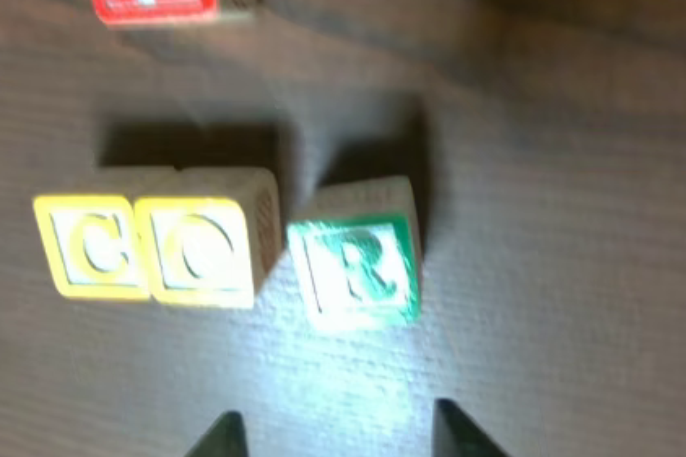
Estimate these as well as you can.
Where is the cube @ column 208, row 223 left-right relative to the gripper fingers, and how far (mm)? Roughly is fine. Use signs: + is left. 30
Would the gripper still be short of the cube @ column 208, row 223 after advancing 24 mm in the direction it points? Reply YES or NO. YES
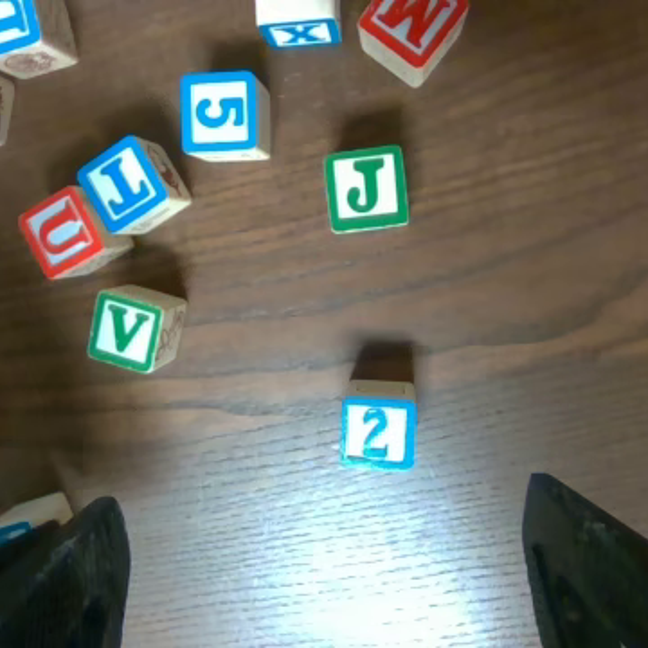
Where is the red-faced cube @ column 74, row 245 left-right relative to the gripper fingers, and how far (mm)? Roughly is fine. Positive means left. 98
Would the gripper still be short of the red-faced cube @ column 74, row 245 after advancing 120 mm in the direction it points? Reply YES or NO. YES
